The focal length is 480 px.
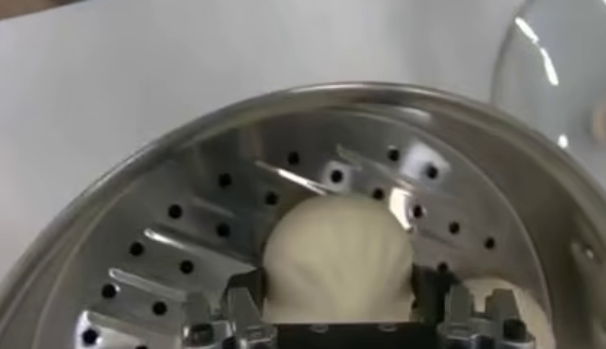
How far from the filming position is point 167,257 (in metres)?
0.23

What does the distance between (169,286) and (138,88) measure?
186 mm

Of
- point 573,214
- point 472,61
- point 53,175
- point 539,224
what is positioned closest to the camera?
point 573,214

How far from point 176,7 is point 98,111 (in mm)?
97

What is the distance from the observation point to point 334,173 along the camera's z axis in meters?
0.25

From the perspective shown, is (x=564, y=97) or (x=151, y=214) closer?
(x=151, y=214)

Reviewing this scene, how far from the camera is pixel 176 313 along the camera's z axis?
23.1 centimetres

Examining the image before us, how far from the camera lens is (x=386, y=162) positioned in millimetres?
247

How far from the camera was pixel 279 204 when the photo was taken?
0.24 meters

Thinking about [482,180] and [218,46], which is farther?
[218,46]

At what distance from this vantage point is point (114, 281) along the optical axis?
0.734 ft

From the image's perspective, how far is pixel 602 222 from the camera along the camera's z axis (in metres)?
0.20

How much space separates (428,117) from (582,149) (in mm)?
294

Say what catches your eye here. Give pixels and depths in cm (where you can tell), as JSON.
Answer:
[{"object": "perforated tray", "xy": [202, 243], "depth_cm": 23.1}, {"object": "bun", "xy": [336, 260]}]

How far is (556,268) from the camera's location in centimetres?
25.2

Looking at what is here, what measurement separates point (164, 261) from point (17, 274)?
8.1 cm

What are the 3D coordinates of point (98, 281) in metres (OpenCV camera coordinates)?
(-0.094, 0.049, 0.221)

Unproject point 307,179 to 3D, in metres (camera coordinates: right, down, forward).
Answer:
(0.002, 0.003, 0.240)
